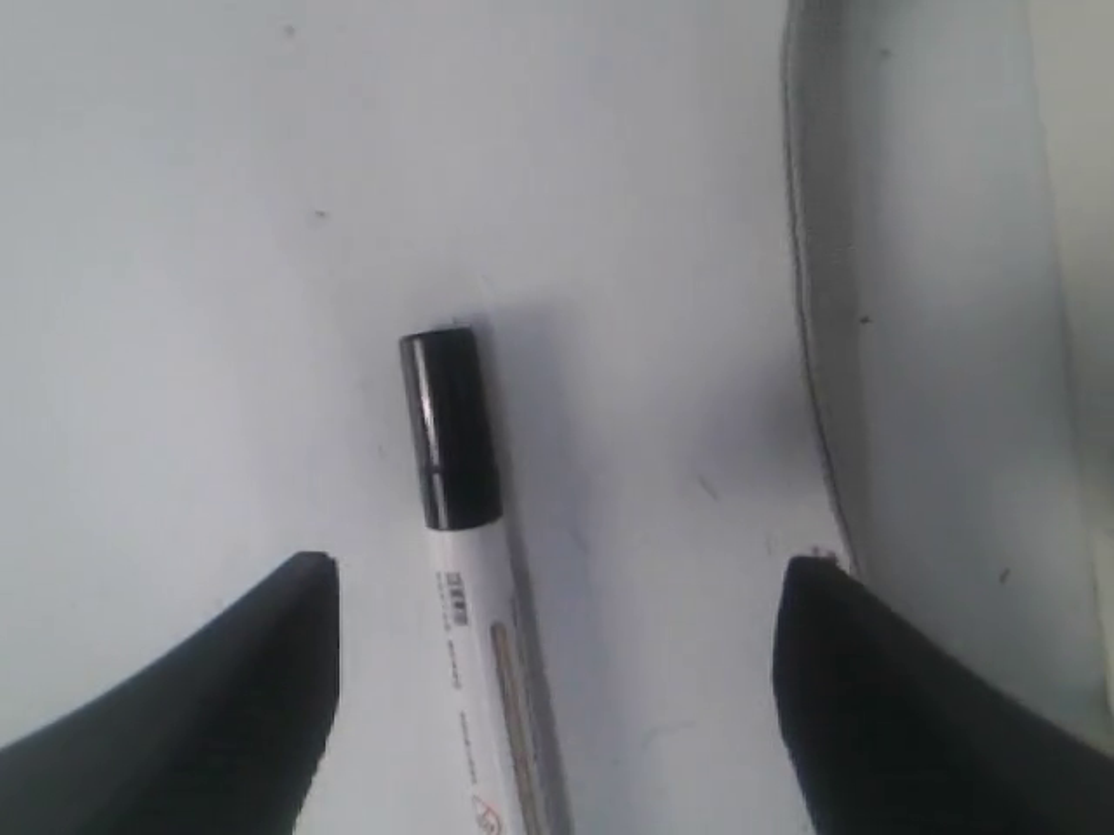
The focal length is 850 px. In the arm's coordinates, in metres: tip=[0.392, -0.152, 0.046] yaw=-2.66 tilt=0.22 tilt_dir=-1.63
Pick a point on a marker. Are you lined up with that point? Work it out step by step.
Marker: pixel (472, 574)
Where the gripper would land: (535, 504)
Error right in the image: about -0.012 m
Error up in the image: about -0.010 m
Image right, in the arm's axes = (cos(yaw), sin(yaw)) = (cos(-2.66), sin(-2.66)) = (-0.886, -0.463)
Image up, in the arm's axes = (-sin(yaw), cos(yaw)) = (0.463, -0.886)
Move = error right * image right + error up * image up = -0.012 * (-0.886, -0.463) + (-0.010) * (0.463, -0.886) = (0.006, 0.014) m
Target = tip + move = (0.392, -0.152) + (0.006, 0.014) = (0.398, -0.138) m
Distance to move = sqrt(0.006^2 + 0.014^2) = 0.015 m
Lined up (within 0.02 m)? 0.015 < 0.02, so yes
